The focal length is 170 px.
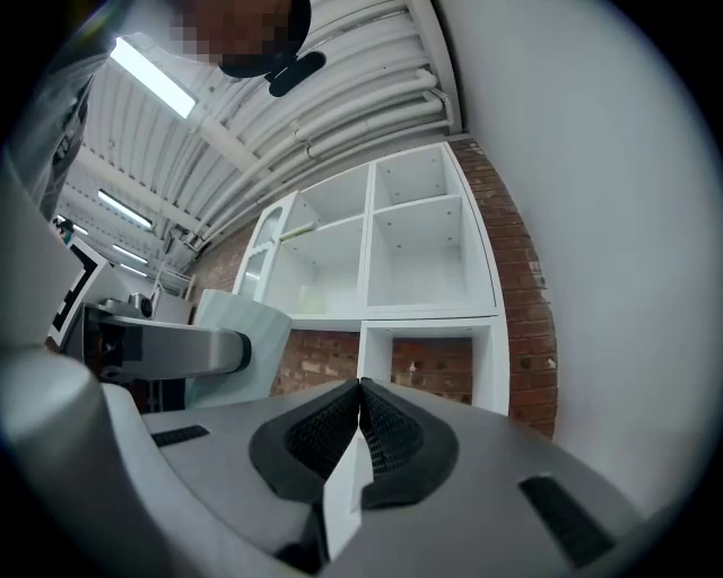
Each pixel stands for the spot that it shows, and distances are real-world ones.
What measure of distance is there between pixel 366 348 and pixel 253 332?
289mm

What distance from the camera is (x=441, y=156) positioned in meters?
0.519

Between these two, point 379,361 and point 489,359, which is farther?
point 379,361

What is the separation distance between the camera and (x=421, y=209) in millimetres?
446

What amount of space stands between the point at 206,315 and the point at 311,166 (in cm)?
156.5

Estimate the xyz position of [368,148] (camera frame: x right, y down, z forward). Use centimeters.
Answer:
(5.0, -106.3, 104.7)

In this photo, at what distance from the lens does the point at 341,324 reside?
0.484 meters

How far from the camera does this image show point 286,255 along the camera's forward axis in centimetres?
68.1

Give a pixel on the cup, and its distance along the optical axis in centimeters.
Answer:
(267, 330), 11.3 centimeters

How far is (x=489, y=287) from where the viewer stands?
0.948 feet

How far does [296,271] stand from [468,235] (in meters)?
0.662

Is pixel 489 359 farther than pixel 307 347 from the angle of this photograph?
No

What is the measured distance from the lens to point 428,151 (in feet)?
1.689

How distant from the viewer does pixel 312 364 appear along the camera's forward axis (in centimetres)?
76.1

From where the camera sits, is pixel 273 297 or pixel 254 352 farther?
pixel 273 297

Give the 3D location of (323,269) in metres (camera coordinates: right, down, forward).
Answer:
(-0.190, -0.112, 0.828)

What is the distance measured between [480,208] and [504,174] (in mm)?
265

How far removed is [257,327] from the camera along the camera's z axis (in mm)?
108
